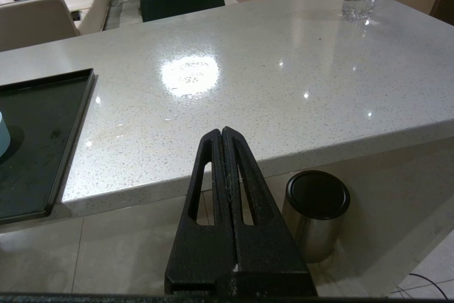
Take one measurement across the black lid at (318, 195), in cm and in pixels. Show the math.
Actual span: about 20.7 cm
Endpoints: (286, 195), (349, 195)
Apparent span = 349 - 286 = 63 px
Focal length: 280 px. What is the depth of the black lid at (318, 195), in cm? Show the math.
Distance from the camera = focal length * actual span / apparent span = 280 * 20.7 / 63 = 92.0 cm
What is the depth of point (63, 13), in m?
1.99
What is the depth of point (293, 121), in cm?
41.0
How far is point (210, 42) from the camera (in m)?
0.64
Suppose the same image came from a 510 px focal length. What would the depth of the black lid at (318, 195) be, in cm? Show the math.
Distance from the camera = focal length * actual span / apparent span = 510 * 20.7 / 63 = 167.6 cm
